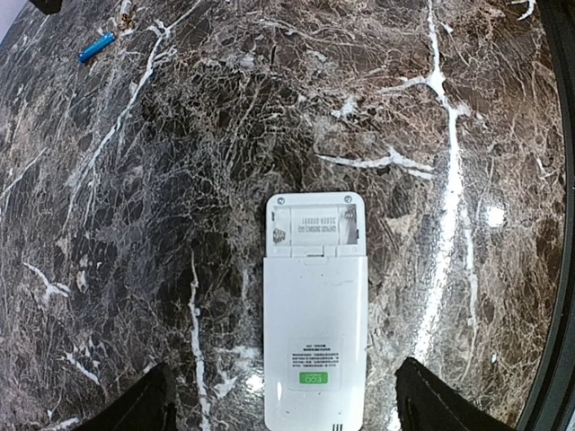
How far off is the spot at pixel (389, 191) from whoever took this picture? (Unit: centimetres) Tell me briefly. About 17.2 cm from the camera.
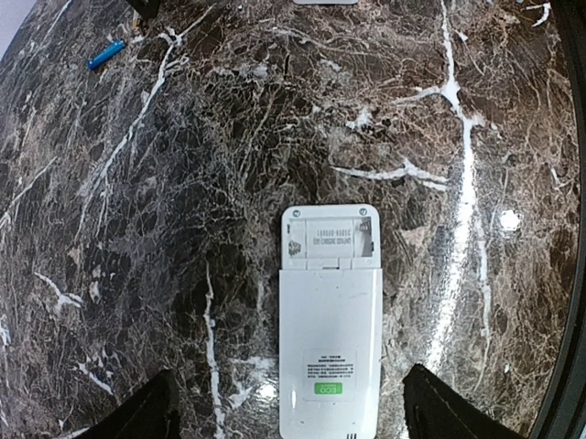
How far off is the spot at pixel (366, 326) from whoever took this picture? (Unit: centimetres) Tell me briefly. About 15.1 cm from the camera.
